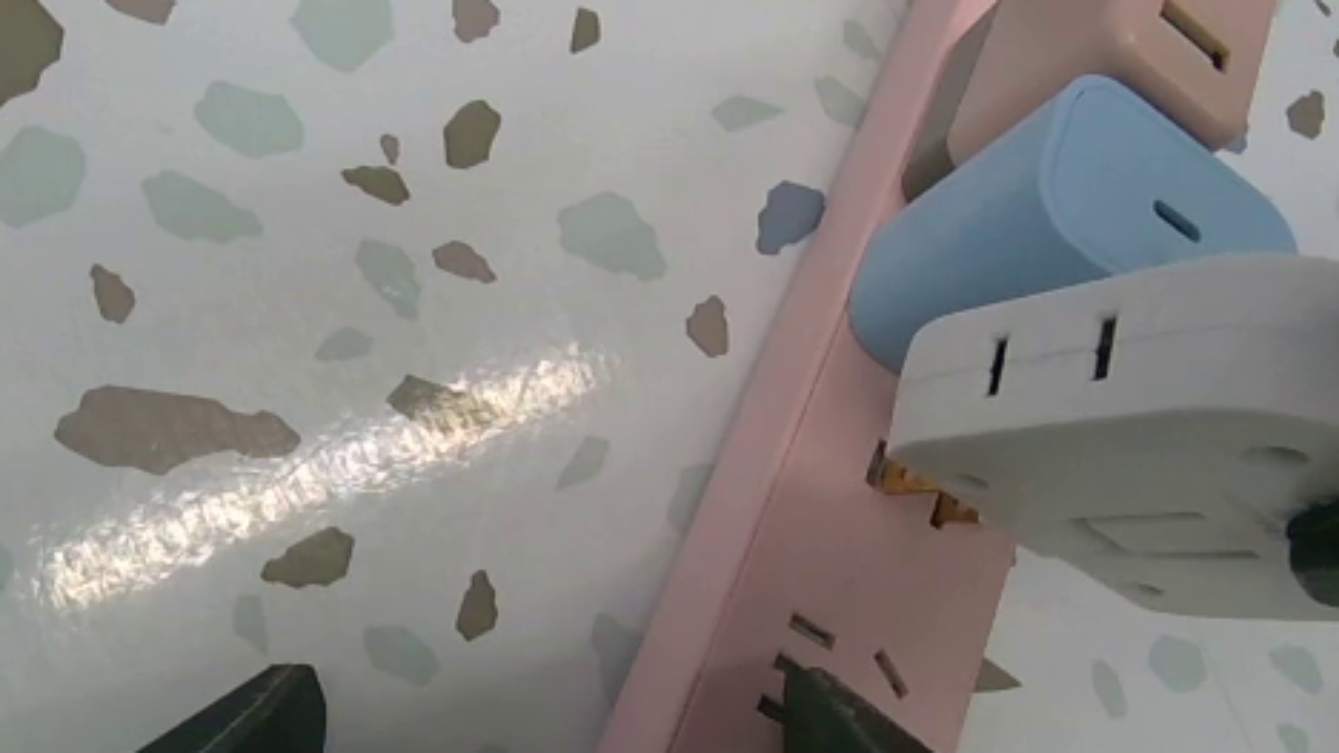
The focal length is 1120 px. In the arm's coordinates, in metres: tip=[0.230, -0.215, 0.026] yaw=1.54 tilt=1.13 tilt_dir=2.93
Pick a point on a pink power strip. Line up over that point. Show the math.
Pink power strip: at (805, 568)
Going straight down, the gripper lands at: (507, 702)
Offset right in the image ≈ 0.034 m
Offset up in the image ≈ 0.018 m
Image right, in the arm's axes = (cos(yaw), sin(yaw)) = (cos(1.54), sin(1.54)) = (0.031, 1.000)
Image up, in the arm's axes = (-sin(yaw), cos(yaw)) = (-1.000, 0.031)
Move = offset right × image right + offset up × image up = 0.034 × (0.031, 1.000) + 0.018 × (-1.000, 0.031) = (-0.017, 0.035) m
Target = tip + move = (0.230, -0.215) + (-0.017, 0.035) = (0.213, -0.180) m
Length of the move = √((-0.017)² + 0.035²) = 0.039 m
Lined up before moving (within 0.02 m)? 0.039 ≥ 0.02, so no
